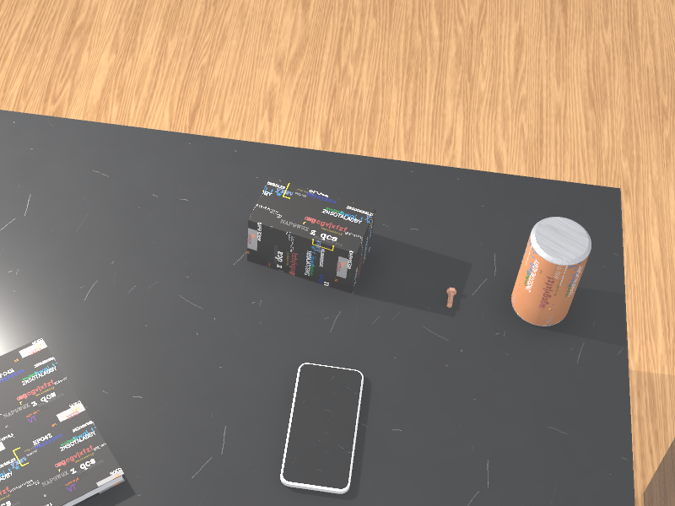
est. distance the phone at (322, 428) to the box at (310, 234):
0.22 metres.
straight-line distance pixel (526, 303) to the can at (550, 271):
0.07 metres.
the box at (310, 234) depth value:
1.40 metres.
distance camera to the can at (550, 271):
1.36 metres.
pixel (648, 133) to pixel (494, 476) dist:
1.57 metres.
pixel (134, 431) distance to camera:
1.32 metres.
